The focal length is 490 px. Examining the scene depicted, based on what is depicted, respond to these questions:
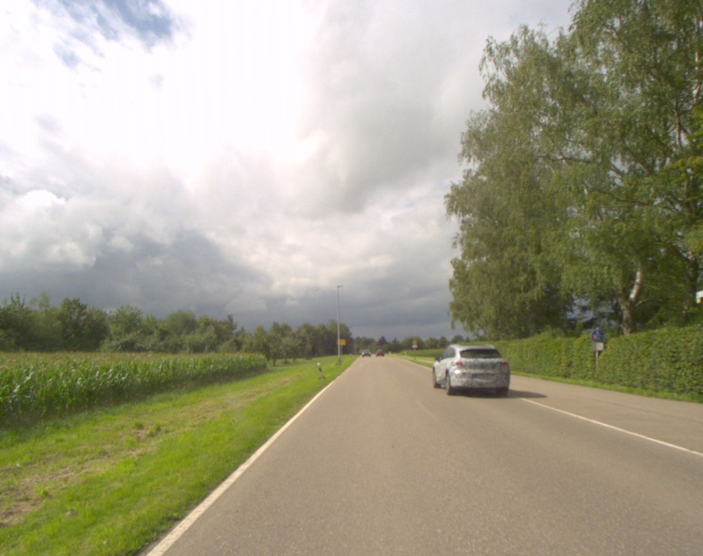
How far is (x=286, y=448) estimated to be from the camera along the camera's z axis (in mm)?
8108

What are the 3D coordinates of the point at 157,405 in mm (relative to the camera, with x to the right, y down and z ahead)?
(-6555, 4366, 16172)

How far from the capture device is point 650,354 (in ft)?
57.6

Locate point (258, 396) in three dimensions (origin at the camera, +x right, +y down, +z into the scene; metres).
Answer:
(-3.81, 4.93, 19.76)

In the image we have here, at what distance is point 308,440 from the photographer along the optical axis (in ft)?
29.0

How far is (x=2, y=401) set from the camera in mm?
11540

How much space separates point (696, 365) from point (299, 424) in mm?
12965

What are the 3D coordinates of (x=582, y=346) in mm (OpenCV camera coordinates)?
(11237, 3387, 23384)

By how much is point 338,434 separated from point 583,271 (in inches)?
616

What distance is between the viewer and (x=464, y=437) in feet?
27.9

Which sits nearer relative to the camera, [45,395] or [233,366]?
[45,395]

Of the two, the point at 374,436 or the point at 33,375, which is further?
the point at 33,375

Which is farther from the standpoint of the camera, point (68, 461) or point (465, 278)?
point (465, 278)

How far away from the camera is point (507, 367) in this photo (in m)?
12.9

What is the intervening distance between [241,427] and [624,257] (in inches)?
645

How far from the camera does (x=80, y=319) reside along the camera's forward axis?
74.0 metres

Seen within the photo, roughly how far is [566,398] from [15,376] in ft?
52.7

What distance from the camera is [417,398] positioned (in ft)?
49.8

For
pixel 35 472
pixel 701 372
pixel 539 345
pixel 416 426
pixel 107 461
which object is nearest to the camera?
pixel 35 472

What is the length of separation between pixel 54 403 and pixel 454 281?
37818mm

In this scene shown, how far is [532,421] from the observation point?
1053 cm

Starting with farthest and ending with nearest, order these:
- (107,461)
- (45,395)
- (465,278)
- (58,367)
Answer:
(465,278), (58,367), (45,395), (107,461)

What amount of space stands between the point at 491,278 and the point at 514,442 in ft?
101
